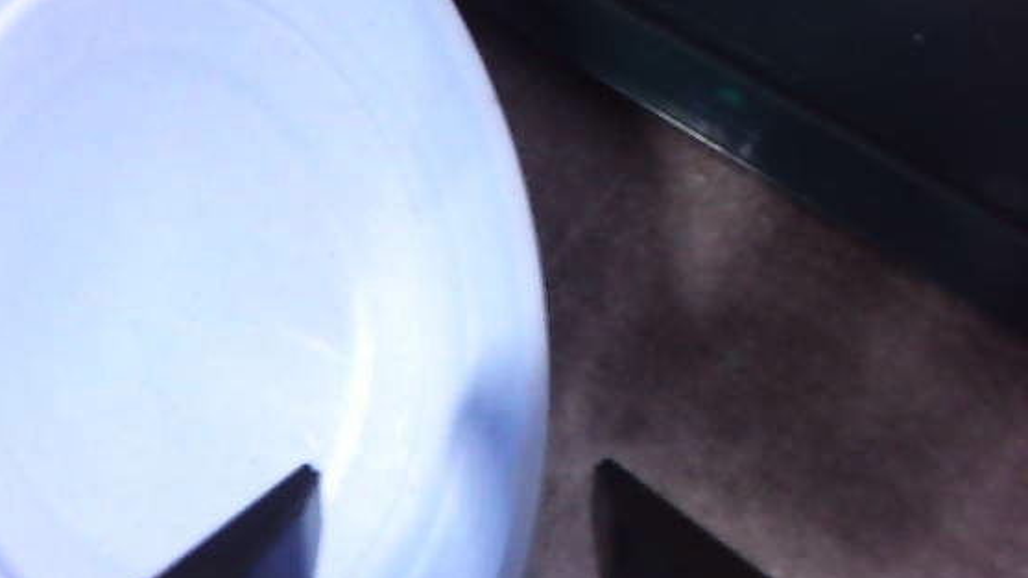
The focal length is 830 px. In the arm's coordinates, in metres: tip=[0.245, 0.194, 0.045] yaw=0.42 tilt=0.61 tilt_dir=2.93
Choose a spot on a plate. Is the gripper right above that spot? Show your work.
Plate: at (192, 240)
Going straight down, the gripper lands at: (473, 482)
Error right in the image ≈ -0.063 m
Error up in the image ≈ 0.037 m
Image right, in the arm's axes = (cos(yaw), sin(yaw)) = (cos(0.42), sin(0.42)) = (0.913, 0.408)
Image up, in the arm's axes = (-sin(yaw), cos(yaw)) = (-0.408, 0.913)
Move = error right × image right + error up × image up = -0.063 × (0.913, 0.408) + 0.037 × (-0.408, 0.913) = (-0.073, 0.008) m
Target = tip + move = (0.245, 0.194) + (-0.073, 0.008) = (0.172, 0.202) m
Length of the move = √((-0.073)² + 0.008²) = 0.073 m
Lined up (within 0.02 m)? 0.073 ≥ 0.02, so no
